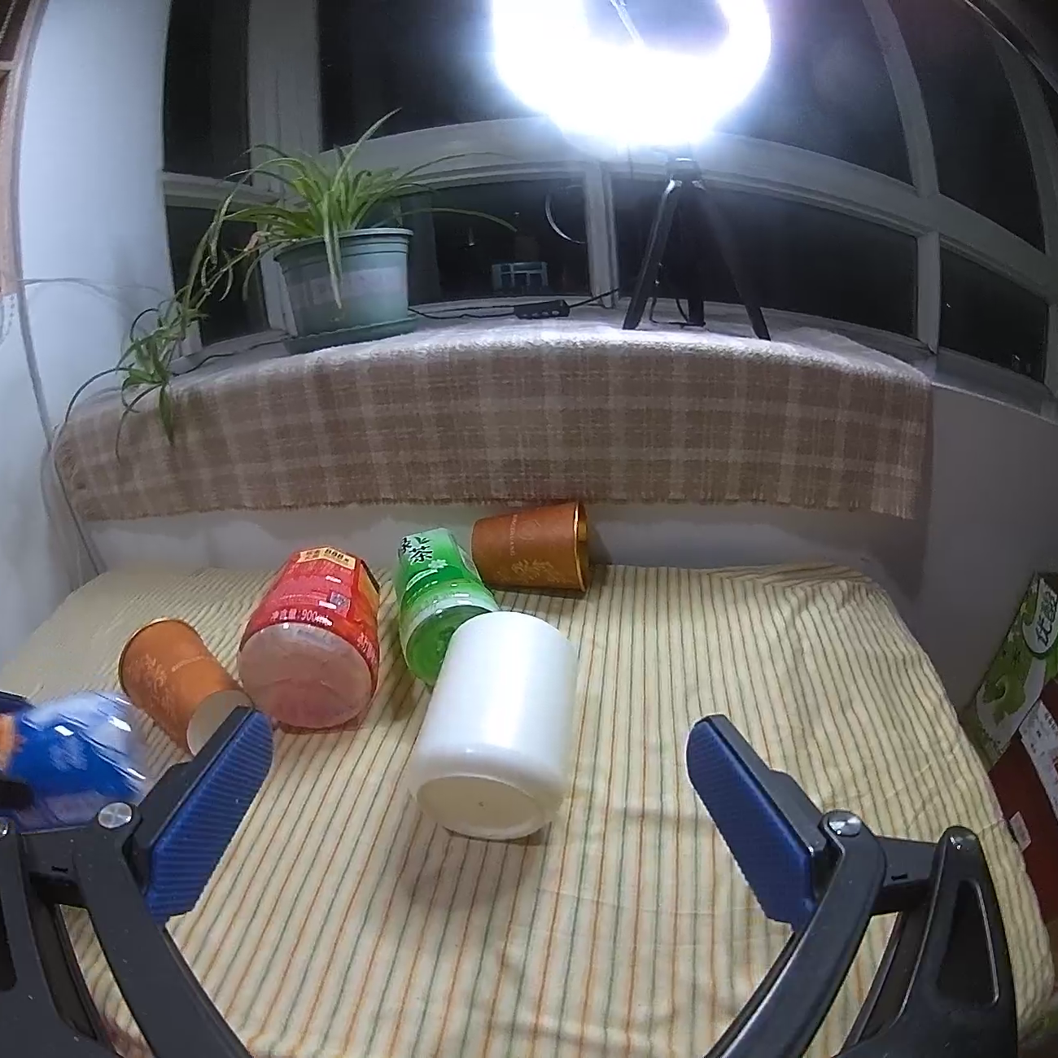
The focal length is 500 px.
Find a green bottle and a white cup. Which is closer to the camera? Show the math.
Green bottle: pixel (441, 589), depth: about 30.3 cm
White cup: pixel (491, 762), depth: about 19.1 cm
Depths: 19.1 < 30.3
Closer: white cup
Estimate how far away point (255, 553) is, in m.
0.488
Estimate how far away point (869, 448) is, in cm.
31.8
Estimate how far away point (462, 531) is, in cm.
43.6
